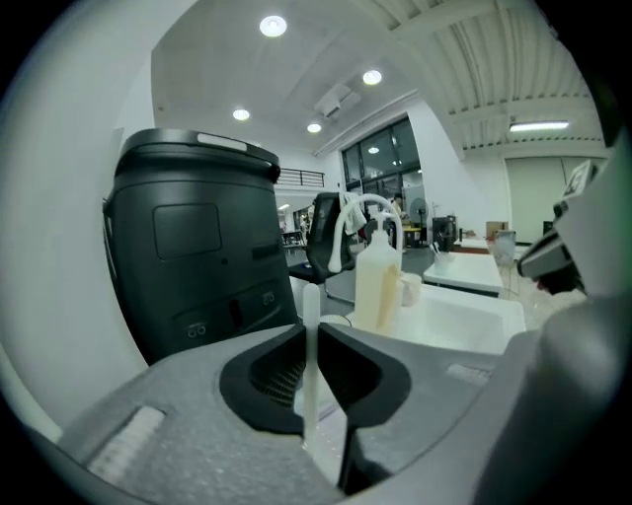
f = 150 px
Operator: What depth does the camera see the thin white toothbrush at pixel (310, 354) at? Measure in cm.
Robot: 9.7
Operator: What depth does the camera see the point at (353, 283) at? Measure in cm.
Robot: 197.8
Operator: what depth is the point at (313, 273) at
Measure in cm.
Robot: 101.6
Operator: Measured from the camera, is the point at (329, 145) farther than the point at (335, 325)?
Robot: Yes
